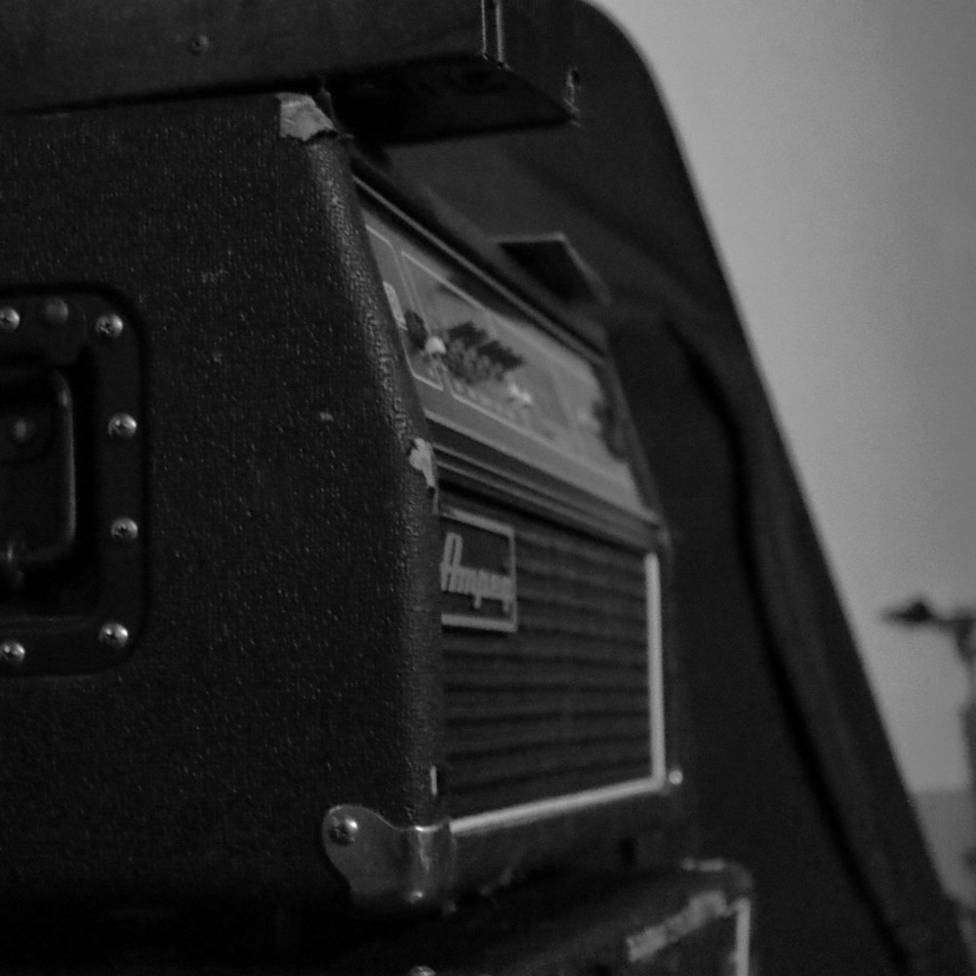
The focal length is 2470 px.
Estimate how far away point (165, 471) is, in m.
0.916
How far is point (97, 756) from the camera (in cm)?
90.8
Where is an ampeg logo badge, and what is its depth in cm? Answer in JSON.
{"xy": [477, 573], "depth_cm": 98.7}
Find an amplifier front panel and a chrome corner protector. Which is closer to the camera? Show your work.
Amplifier front panel: at (530, 548), depth ≈ 105.6 cm
Chrome corner protector: at (389, 859), depth ≈ 88.2 cm
Compare the depths: 88.2 < 105.6
Answer: chrome corner protector
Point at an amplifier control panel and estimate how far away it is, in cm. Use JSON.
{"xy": [496, 364], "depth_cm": 109.0}
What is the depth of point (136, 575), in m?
0.919
